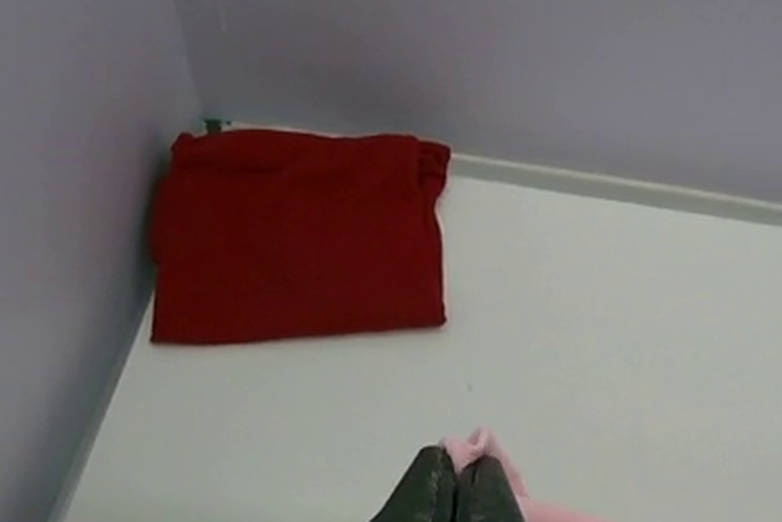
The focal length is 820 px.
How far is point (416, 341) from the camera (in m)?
0.701
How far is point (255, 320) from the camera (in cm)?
68.0
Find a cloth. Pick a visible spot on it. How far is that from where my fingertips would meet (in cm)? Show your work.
Where the fingertips would meet: pixel (468, 466), depth ≈ 14.9 cm
Cloth: pixel (288, 234), depth ≈ 71.3 cm
Forward = object depth − fingertip depth = 71.3 − 14.9 = 56.4 cm
Right of the fingertips ≈ -17.9 cm
Down from the fingertips ≈ -14.1 cm
Total distance = √(forward² + right² + down²) = √(56.4² + (-17.9)² + (-14.1)²) = 60.8 cm
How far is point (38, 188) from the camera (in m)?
0.548
